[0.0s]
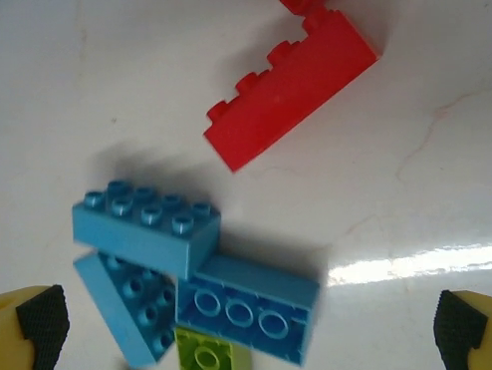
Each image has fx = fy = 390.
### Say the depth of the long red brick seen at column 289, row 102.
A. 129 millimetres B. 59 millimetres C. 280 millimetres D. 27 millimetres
A. 129 millimetres

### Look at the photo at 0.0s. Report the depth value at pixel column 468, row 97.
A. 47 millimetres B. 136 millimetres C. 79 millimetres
B. 136 millimetres

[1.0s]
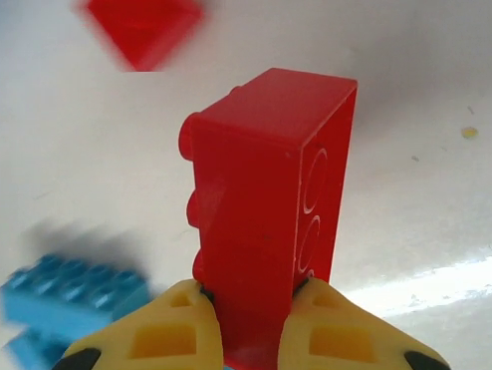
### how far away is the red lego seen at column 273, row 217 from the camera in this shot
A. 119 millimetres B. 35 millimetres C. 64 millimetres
C. 64 millimetres

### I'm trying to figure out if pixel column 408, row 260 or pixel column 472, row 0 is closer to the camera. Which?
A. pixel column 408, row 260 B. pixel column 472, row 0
B. pixel column 472, row 0

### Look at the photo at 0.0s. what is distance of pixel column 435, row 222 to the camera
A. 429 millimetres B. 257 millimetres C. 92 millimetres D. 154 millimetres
D. 154 millimetres

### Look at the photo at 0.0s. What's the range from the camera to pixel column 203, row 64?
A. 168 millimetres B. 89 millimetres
A. 168 millimetres

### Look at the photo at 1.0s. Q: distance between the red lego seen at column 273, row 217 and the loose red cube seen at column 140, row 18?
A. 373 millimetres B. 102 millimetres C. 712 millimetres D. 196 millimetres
B. 102 millimetres

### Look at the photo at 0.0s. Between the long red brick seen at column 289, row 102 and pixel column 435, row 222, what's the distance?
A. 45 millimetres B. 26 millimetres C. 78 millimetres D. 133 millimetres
C. 78 millimetres

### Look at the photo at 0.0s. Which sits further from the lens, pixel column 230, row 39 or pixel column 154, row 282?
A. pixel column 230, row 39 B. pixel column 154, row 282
B. pixel column 154, row 282

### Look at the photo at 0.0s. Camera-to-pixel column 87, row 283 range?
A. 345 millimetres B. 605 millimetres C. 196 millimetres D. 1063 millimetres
C. 196 millimetres

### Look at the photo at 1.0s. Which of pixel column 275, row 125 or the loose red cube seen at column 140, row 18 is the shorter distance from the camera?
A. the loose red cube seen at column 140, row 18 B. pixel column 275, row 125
B. pixel column 275, row 125

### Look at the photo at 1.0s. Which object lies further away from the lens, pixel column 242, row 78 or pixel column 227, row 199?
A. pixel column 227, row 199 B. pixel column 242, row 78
B. pixel column 242, row 78

